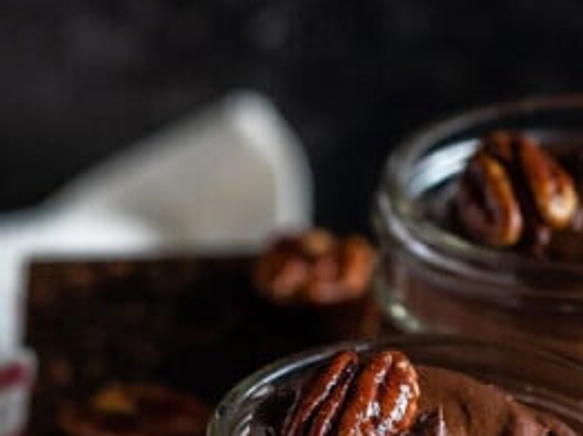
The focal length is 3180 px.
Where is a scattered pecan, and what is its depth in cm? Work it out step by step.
Position in the image: (139, 425)
Edge pixels: (58, 417), (203, 434)
Size in pixels = √((203 - 58)² + (434 - 417)²) = 146 px
Physical size ≈ 2.6 cm
Depth = focal length × physical size / size in pixels = 3180 × 2.6 / 146 = 56.6 cm
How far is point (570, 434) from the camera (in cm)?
47.8
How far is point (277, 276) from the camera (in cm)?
62.4
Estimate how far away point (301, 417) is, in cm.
47.1
